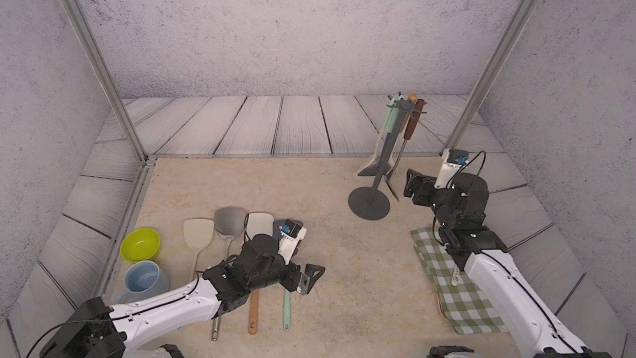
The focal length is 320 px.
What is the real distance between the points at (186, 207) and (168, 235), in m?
0.118
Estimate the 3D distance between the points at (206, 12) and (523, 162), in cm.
96.9
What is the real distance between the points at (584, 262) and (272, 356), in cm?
74.4
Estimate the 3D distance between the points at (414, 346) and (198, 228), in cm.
67.2
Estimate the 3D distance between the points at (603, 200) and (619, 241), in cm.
8.5
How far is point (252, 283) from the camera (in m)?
0.643
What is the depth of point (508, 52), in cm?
92.8
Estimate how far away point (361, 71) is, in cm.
101.9
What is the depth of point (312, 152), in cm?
126.8
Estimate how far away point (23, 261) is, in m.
0.685
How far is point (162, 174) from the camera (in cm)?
118.8
